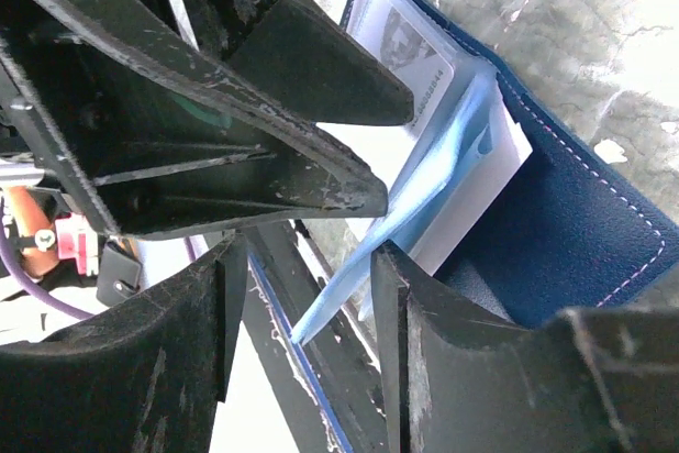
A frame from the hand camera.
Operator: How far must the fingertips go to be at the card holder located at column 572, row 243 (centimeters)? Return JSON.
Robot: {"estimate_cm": 7.7}
